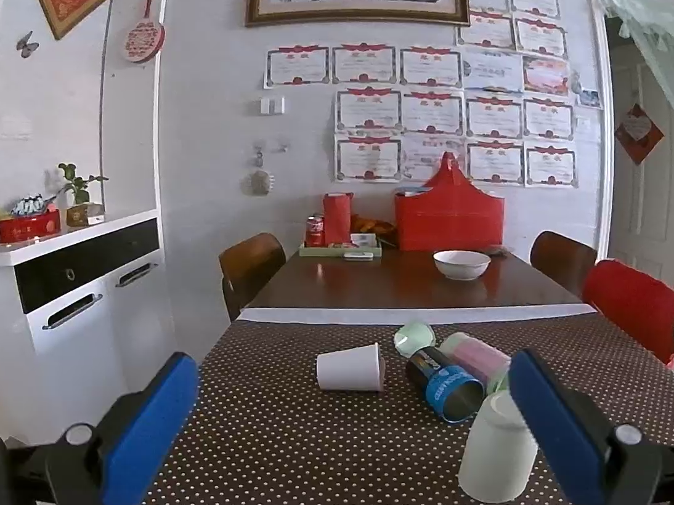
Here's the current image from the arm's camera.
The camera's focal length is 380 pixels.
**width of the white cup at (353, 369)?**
about 5.9 cm

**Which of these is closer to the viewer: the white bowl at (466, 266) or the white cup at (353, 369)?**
the white cup

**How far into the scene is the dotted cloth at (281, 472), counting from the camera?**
about 36.8 cm

